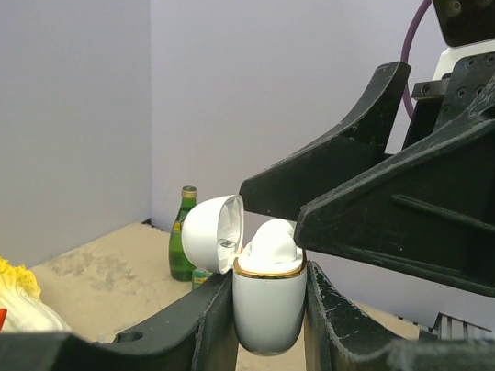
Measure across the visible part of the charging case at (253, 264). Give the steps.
Real size ~ 4.9 cm
Opposite edges: (213, 200), (298, 336)
Size in pixels = sqrt((298 - 213)**2 + (336 - 200)**2) = 160 px
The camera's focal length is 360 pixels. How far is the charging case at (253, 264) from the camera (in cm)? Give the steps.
Distance from the camera = focal length * real size / size in pixels = 360 * 4.9 / 160 = 11.0 cm
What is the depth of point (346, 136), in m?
0.184
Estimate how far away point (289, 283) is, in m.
0.103
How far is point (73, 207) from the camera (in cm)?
71.9
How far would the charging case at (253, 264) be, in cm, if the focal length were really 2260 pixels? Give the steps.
Distance from the camera = focal length * real size / size in pixels = 2260 * 4.9 / 160 = 69.2 cm
